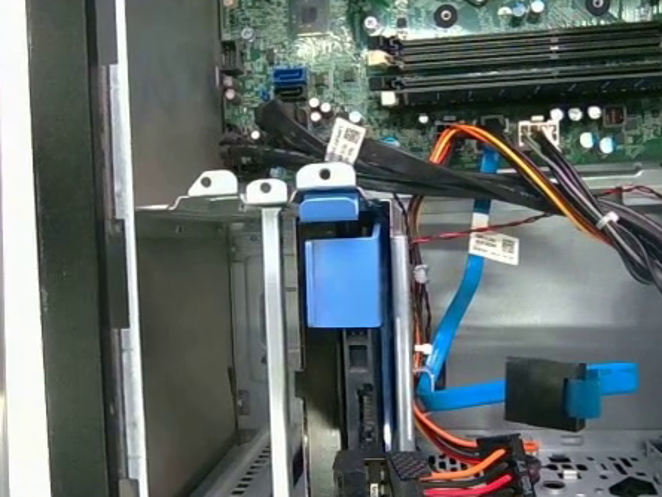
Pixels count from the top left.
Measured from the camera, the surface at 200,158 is 28.2 cm away.
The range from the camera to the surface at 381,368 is 18.4 cm.
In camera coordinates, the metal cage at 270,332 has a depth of 18.2 cm.
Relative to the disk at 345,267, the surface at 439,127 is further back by 11.1 cm.
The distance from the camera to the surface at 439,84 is 29.7 cm.
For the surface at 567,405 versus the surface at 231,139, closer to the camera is the surface at 567,405.
